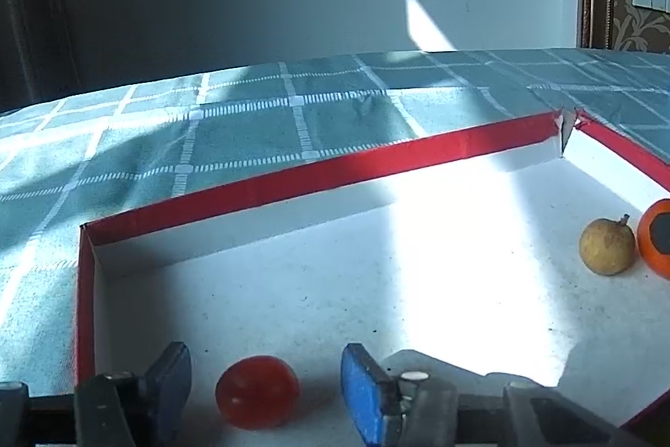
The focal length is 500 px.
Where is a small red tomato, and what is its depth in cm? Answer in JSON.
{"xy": [255, 389], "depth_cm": 15.4}
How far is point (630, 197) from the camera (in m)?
0.257
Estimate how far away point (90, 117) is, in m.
0.499
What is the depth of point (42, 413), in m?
0.090
